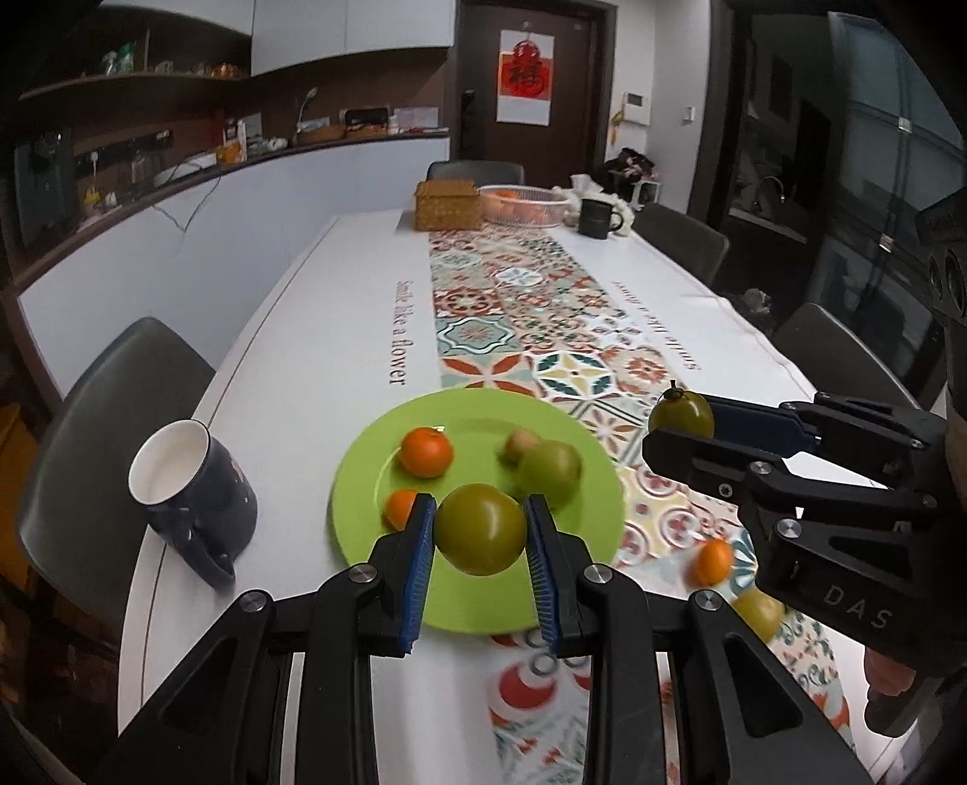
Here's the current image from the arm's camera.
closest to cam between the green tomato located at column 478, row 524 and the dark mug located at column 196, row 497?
the green tomato

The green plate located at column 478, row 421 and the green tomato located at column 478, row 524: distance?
8.8 inches

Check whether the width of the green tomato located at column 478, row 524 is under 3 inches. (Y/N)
Y

